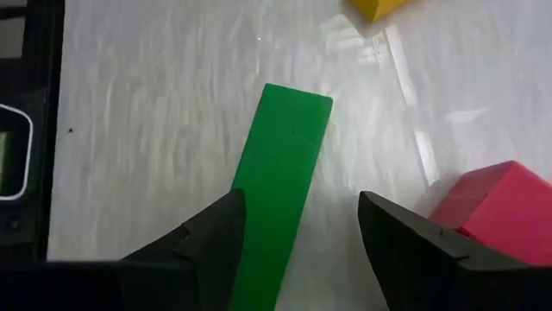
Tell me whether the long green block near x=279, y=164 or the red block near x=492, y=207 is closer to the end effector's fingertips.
long green block
